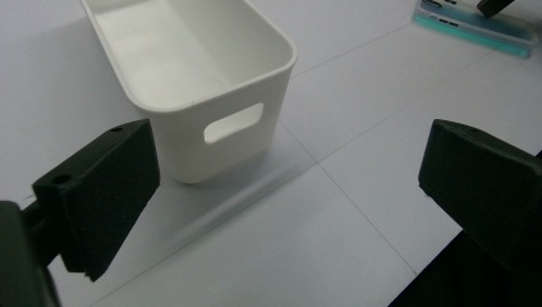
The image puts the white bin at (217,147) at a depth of 183 mm.
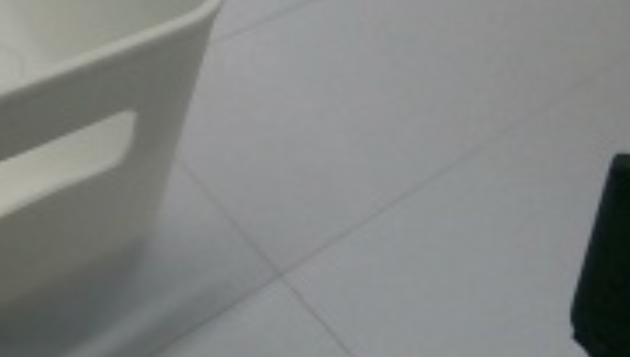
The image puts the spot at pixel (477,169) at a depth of 287 mm.
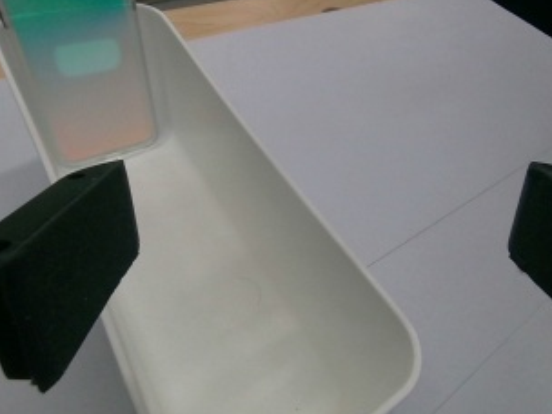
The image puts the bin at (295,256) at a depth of 211 mm.
